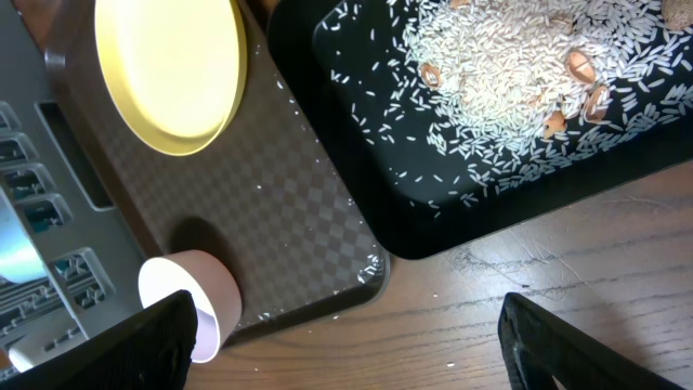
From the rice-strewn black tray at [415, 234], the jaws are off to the left as seen in the photo.
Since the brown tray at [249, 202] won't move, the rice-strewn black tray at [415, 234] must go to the left in the image to meet it.
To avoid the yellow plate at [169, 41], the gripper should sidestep right.
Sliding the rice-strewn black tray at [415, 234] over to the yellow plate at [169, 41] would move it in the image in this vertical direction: up.
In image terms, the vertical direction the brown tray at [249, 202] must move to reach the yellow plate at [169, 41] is up.
